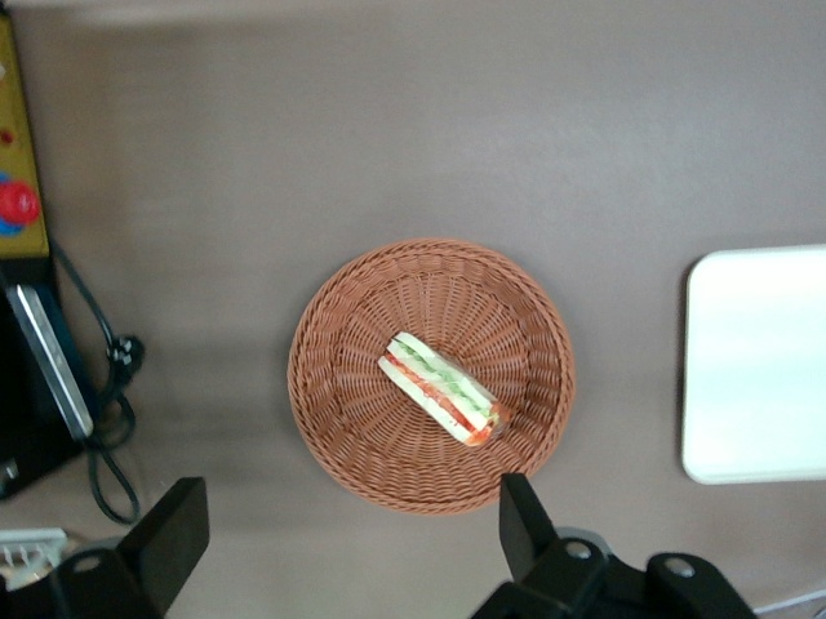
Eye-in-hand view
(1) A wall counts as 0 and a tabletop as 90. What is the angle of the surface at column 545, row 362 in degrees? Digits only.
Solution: 31
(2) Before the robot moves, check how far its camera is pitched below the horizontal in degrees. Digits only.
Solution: 82
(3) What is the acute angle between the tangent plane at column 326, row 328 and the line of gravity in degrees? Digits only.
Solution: 32
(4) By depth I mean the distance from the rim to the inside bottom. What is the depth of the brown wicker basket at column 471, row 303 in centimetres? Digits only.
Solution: 4.4
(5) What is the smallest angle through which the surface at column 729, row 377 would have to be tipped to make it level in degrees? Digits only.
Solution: 1
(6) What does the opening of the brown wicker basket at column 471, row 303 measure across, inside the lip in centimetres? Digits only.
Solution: 27.3
